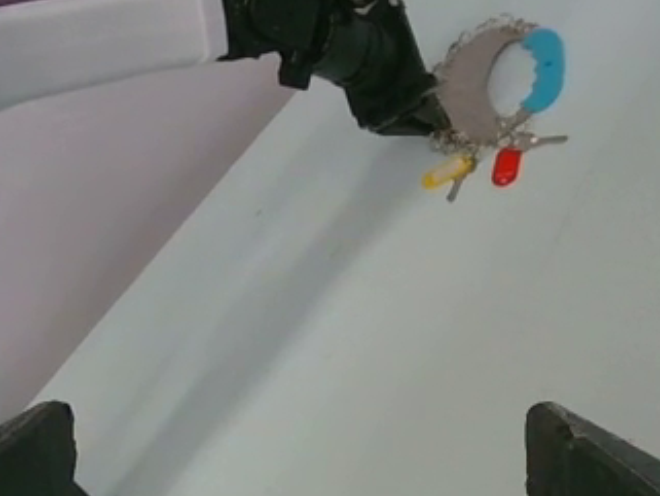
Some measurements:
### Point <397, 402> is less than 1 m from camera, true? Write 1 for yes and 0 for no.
1

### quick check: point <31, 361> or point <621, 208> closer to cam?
Point <621, 208>

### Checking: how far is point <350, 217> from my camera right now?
0.767 m

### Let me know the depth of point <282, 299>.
0.735 m

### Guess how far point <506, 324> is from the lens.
0.589 m

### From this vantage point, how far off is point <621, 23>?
0.753 m

